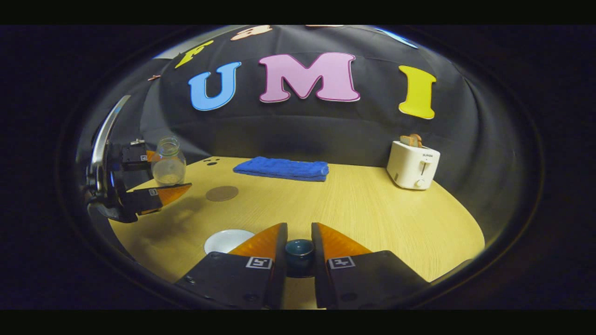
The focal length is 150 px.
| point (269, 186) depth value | 45 cm. |
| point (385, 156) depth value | 55 cm. |
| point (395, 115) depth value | 44 cm. |
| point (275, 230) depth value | 12 cm. |
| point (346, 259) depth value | 7 cm. |
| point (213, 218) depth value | 30 cm. |
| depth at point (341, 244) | 9 cm. |
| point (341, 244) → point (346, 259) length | 3 cm. |
